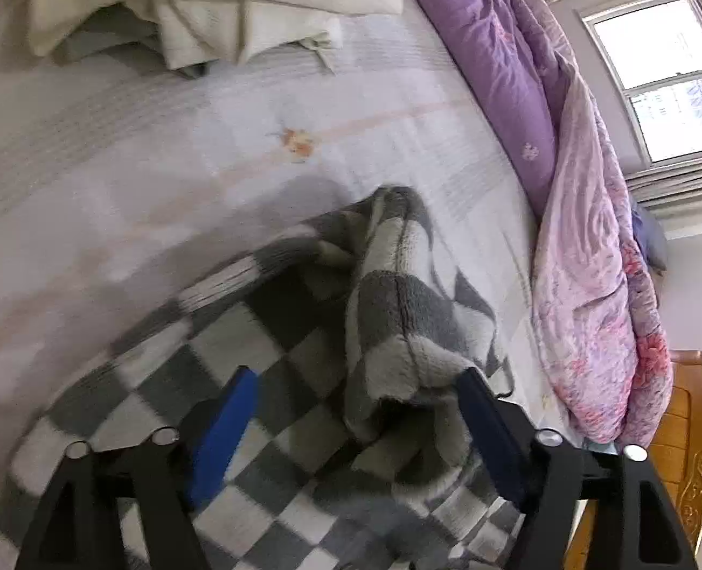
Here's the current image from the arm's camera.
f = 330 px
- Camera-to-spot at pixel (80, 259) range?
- around 14.4 centimeters
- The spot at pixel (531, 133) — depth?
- around 49.2 centimeters
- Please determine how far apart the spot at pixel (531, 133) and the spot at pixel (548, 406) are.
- around 52.9 centimeters
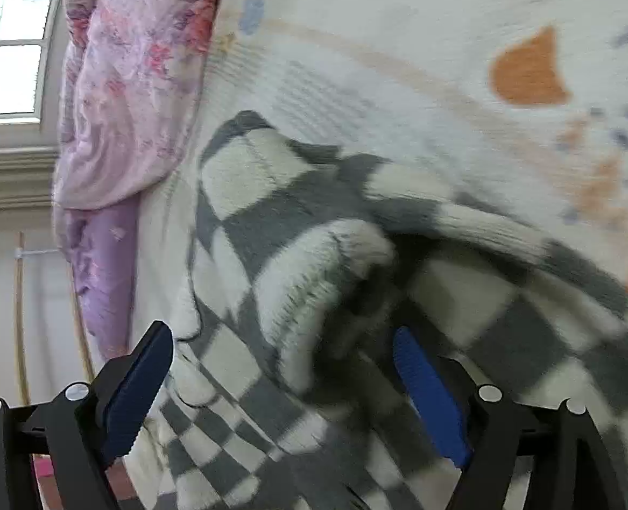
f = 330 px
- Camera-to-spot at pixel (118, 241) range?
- around 72.6 centimeters
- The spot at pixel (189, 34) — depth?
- around 39.1 centimeters
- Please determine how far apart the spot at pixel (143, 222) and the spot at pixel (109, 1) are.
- around 53.2 centimeters
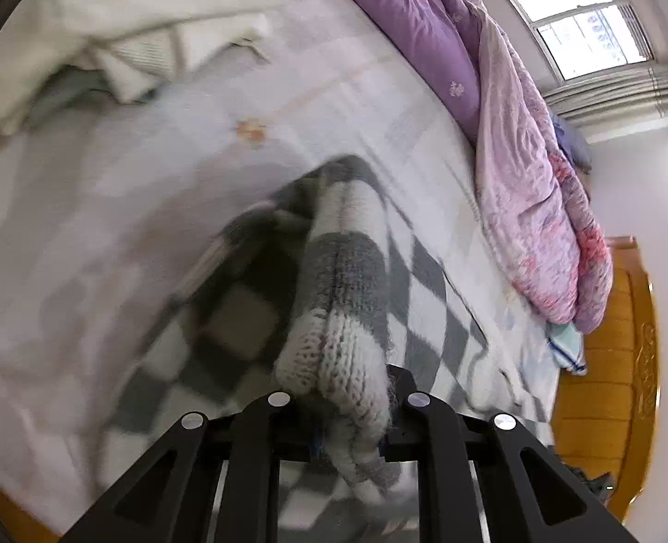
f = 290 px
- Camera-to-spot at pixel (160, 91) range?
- around 17.7 centimeters
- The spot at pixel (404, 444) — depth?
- around 6.1 centimeters
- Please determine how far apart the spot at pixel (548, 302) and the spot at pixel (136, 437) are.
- around 86.7 centimeters
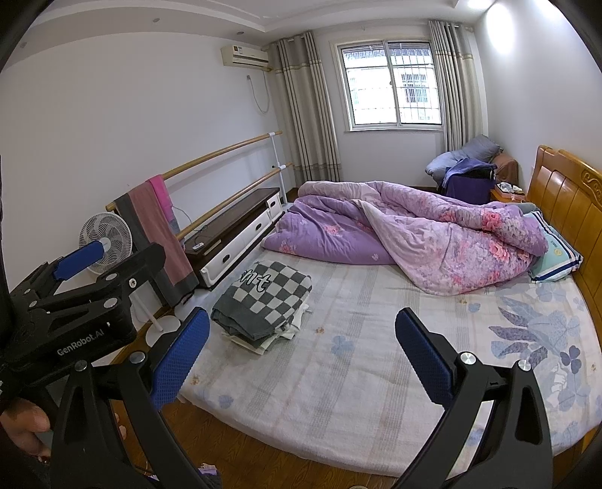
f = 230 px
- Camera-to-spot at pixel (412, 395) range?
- around 54.9 centimeters
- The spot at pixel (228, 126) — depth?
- around 244.0 centimeters
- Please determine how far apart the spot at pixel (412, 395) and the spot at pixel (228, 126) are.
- around 295.2 centimeters
